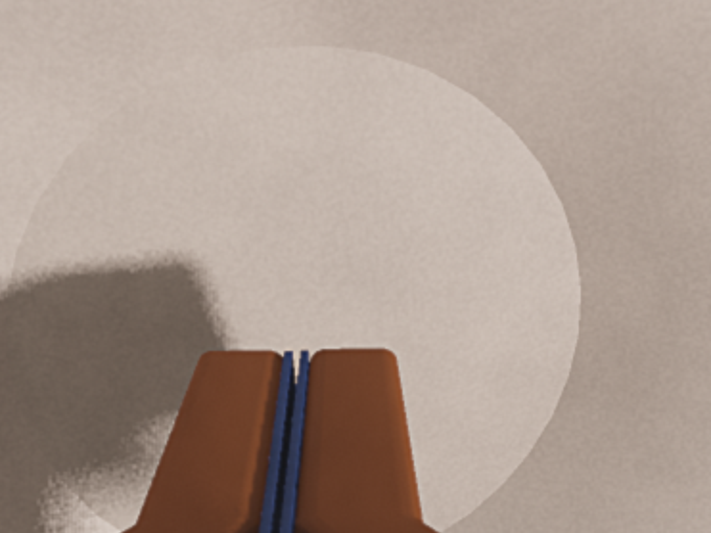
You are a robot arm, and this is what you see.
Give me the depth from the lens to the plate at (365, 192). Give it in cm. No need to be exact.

about 11 cm

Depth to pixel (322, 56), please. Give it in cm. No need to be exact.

about 11 cm

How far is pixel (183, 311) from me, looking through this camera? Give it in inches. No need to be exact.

about 4 in

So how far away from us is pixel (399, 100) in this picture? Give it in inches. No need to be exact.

about 4 in

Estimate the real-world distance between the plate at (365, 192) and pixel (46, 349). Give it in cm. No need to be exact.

about 5 cm

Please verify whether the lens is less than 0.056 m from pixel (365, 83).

no

